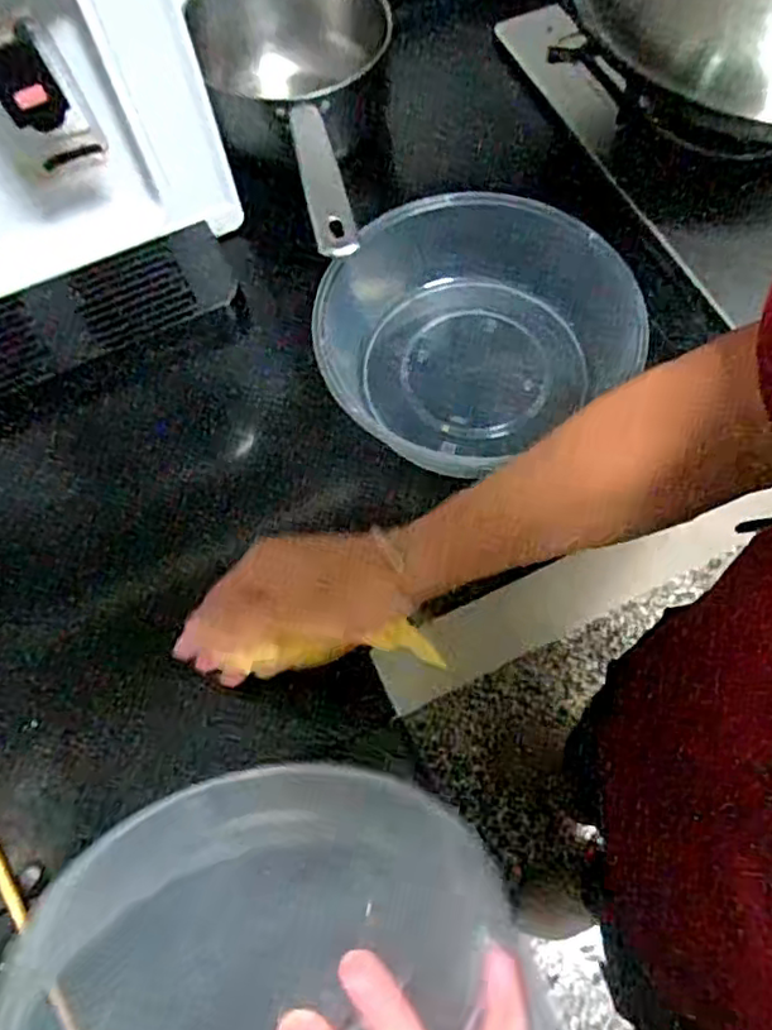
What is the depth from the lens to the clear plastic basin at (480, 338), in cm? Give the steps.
Edges: (340, 409), (598, 235)
True size across the view ≈ 23.9 cm
Apparent size = √((598 − 340)² + (409 − 235)²) = 311 px
Focal length ≈ 740 px
Distance = focal length × true size / apparent size = 740 × 23.9 / 311 = 56.9 cm
